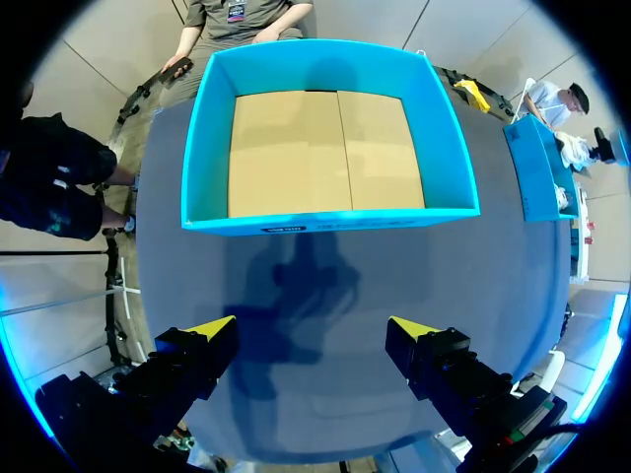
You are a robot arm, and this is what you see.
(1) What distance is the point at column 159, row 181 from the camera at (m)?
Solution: 0.336
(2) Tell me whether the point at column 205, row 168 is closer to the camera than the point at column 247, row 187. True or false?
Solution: true
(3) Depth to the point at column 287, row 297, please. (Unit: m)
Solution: 0.341
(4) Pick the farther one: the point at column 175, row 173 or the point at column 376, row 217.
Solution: point at column 175, row 173
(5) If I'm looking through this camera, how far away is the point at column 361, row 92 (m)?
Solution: 0.349
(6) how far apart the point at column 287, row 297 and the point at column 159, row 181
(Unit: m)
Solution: 0.355
